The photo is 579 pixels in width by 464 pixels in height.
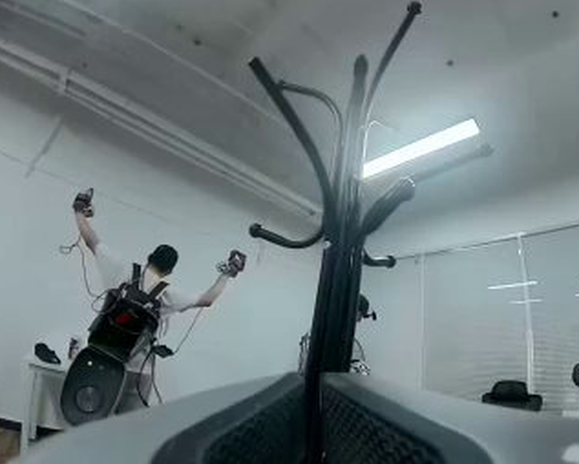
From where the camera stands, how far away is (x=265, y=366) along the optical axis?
2981 millimetres

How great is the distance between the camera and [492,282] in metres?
2.340

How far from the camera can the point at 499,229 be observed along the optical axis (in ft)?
8.152

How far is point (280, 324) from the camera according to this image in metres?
3.253

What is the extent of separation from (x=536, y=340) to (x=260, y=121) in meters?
3.594

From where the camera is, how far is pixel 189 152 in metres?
2.612

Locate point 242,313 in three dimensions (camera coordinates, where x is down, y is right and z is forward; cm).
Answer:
(90.4, -53.7, 298.7)

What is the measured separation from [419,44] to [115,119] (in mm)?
2898

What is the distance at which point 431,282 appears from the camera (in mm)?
2887

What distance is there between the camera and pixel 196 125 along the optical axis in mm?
2836

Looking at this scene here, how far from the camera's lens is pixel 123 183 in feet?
8.289

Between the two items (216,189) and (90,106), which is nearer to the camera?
(90,106)

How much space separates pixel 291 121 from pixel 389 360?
127.94 inches

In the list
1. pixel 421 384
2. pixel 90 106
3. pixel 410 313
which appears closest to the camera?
pixel 90 106

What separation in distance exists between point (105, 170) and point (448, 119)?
367.5 cm

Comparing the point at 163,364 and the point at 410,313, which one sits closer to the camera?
the point at 163,364

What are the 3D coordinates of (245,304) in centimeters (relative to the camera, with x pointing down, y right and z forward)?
(81.4, -50.2, 304.6)

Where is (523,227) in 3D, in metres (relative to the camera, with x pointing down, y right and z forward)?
(-0.063, 2.402, 2.284)

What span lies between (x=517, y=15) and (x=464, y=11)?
0.486m

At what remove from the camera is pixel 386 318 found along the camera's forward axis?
3.173 m

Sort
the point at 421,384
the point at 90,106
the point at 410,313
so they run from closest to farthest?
the point at 90,106
the point at 421,384
the point at 410,313

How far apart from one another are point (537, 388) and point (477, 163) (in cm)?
254.0

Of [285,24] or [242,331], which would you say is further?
[242,331]
